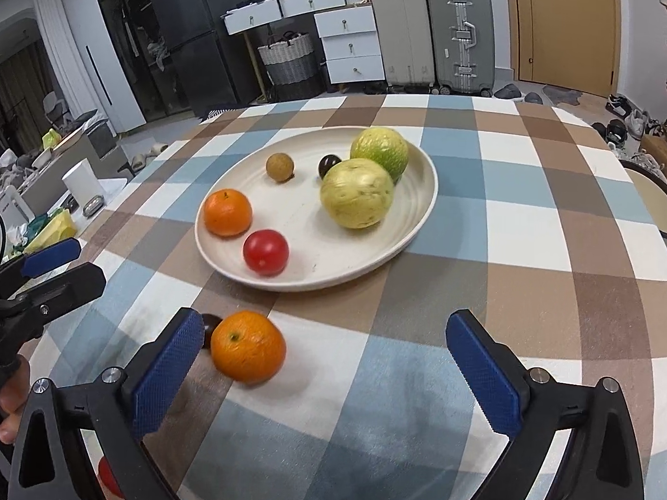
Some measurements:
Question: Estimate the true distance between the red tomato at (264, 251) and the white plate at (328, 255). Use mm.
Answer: 44mm.

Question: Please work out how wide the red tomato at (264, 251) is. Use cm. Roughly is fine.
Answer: 3cm.

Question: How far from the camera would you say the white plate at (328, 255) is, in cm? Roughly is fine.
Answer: 20cm.

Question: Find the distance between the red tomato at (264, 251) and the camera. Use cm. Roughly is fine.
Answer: 18cm.

